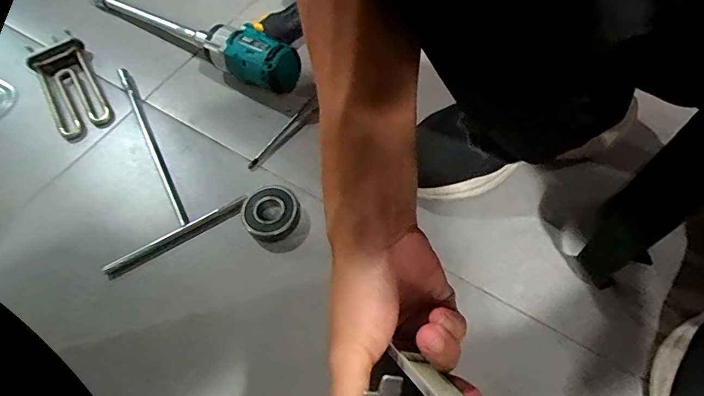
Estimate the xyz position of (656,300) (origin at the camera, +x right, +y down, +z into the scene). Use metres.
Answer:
(0.279, 0.094, 0.402)

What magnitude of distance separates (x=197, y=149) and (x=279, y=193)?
0.136 m

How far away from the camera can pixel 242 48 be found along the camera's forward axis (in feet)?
1.728

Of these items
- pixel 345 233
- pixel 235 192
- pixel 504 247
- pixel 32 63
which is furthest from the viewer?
pixel 32 63

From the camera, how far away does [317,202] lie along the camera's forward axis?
1.586 feet

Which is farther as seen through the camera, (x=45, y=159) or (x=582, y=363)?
(x=45, y=159)

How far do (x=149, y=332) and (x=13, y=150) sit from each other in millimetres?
322

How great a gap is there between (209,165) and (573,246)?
404 millimetres

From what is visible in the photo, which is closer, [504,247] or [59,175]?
[504,247]

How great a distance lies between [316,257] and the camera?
45.3 cm

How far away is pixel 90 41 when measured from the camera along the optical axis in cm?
62.7

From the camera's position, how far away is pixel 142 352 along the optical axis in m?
0.416

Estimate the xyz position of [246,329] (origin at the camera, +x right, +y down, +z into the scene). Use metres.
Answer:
(-0.100, 0.124, 0.413)

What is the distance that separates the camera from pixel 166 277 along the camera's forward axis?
45.3 cm

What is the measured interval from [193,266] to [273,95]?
23.6cm

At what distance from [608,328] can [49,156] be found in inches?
25.56

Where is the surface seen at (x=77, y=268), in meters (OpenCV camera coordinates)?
(-0.290, 0.074, 0.463)

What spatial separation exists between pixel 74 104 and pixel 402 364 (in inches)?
22.77

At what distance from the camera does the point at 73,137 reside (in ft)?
1.802

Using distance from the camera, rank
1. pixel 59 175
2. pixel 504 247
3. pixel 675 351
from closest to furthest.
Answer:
pixel 675 351 → pixel 504 247 → pixel 59 175

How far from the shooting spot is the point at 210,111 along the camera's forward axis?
21.92 inches

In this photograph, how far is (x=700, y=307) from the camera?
394 millimetres
